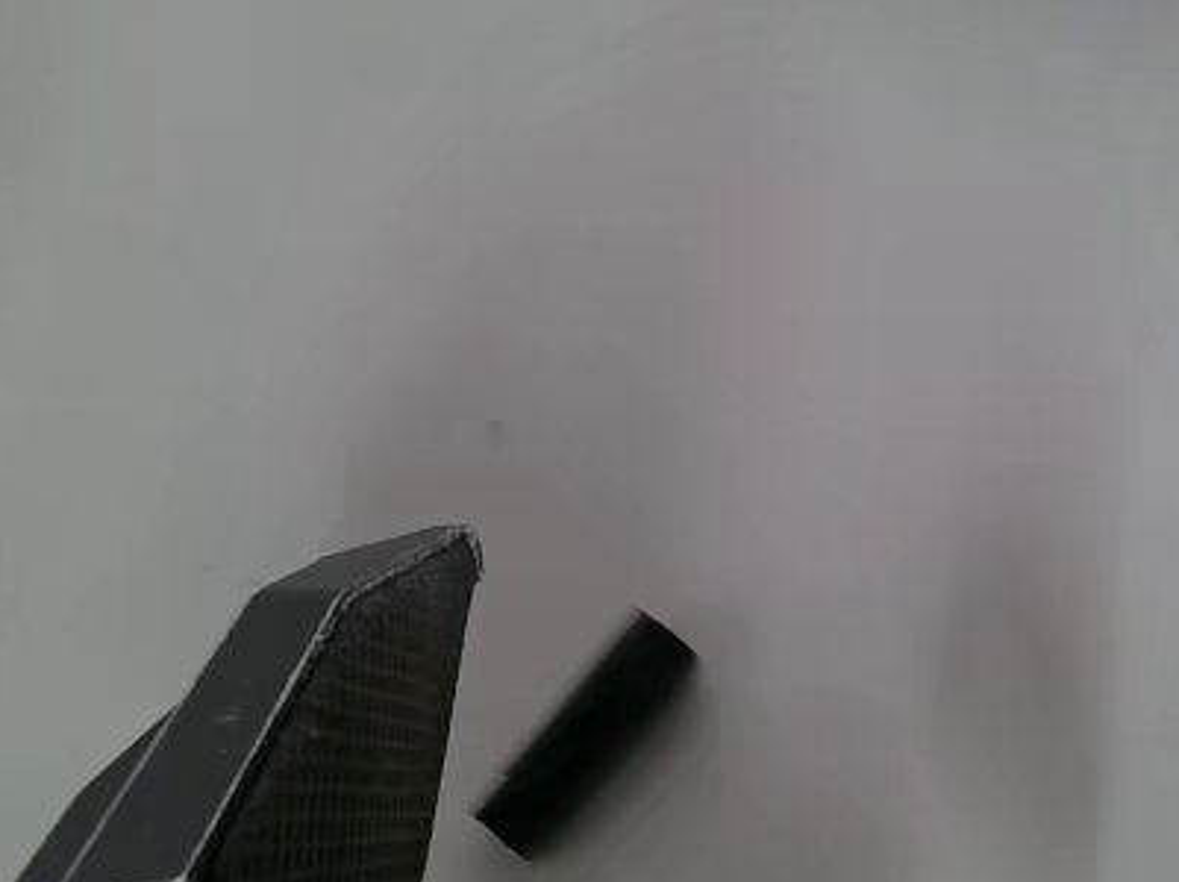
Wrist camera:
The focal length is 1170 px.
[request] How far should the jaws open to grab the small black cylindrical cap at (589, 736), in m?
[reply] 0.011
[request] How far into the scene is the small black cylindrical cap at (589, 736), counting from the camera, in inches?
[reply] 5.6
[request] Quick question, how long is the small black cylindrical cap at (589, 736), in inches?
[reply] 1.3
